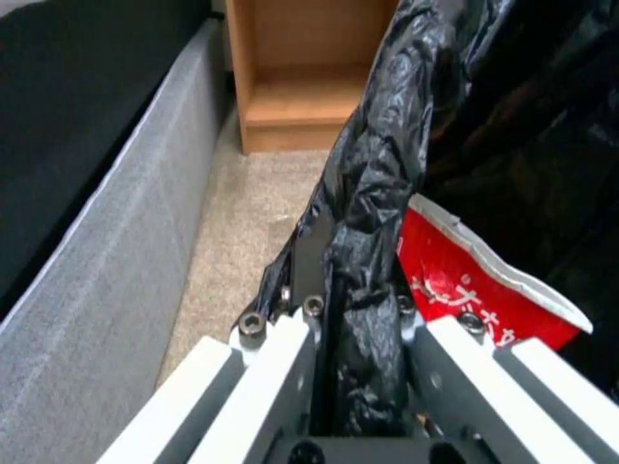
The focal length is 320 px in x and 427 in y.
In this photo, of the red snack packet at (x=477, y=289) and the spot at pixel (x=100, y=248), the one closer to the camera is the red snack packet at (x=477, y=289).
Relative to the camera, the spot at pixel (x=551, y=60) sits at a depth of 17.5 centimetres.
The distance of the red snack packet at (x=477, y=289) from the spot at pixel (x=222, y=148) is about 66.5 centimetres.
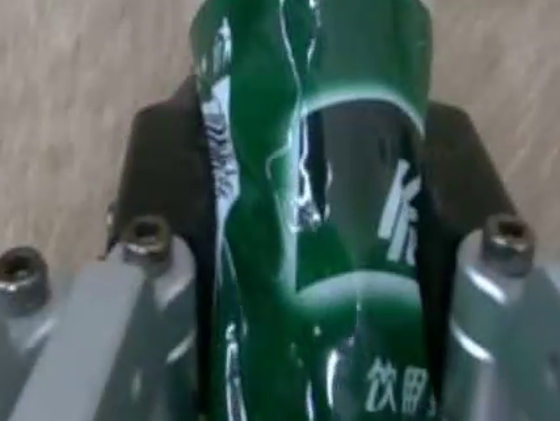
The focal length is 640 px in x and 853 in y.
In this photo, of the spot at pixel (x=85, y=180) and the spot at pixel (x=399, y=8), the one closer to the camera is the spot at pixel (x=399, y=8).
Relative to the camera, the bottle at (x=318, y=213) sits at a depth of 9.5 centimetres.
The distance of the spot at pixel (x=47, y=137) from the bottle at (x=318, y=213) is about 9.5 centimetres.
